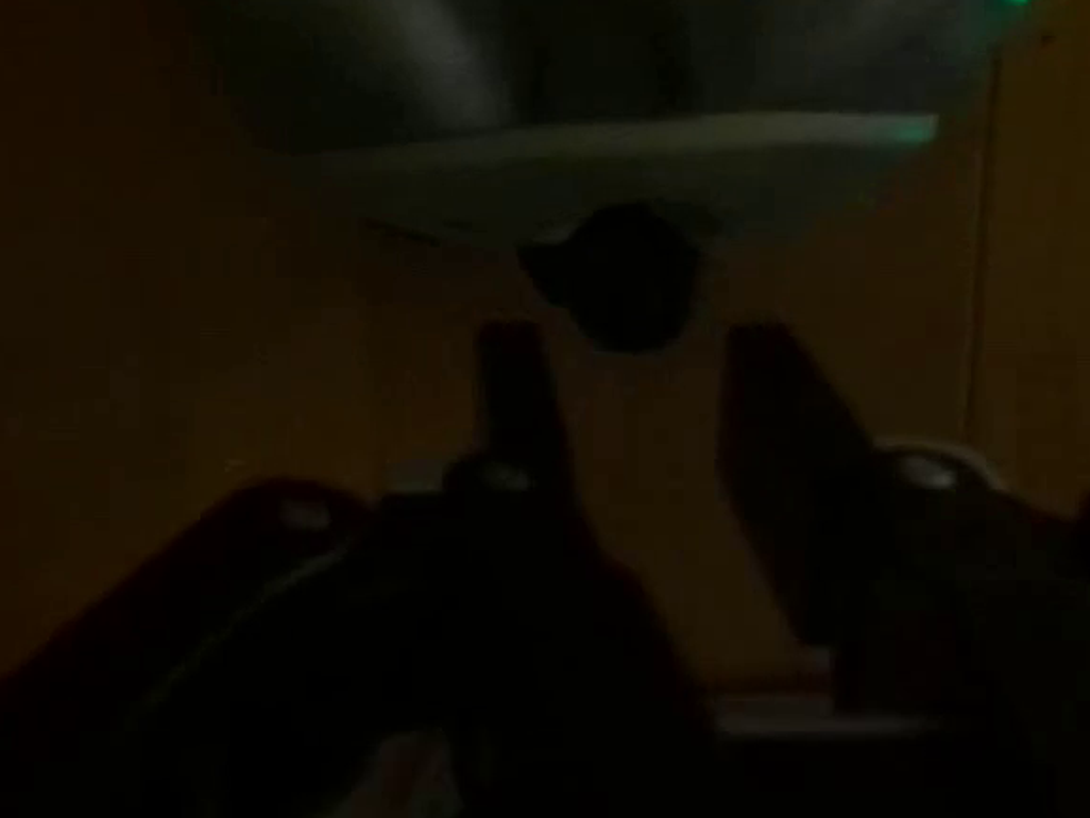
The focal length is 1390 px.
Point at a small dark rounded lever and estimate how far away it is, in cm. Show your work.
Location: (626, 280)
Edge pixels: (574, 320), (672, 221)
Span in the image = √((672 - 574)² + (320 - 221)²) = 139 px
True span ≈ 2.0 cm
Distance = focal length × true span / span in the image = 1390 × 2.0 / 139 = 20.0 cm
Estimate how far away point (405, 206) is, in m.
0.197
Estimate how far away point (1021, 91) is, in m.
0.333
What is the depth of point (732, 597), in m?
0.354
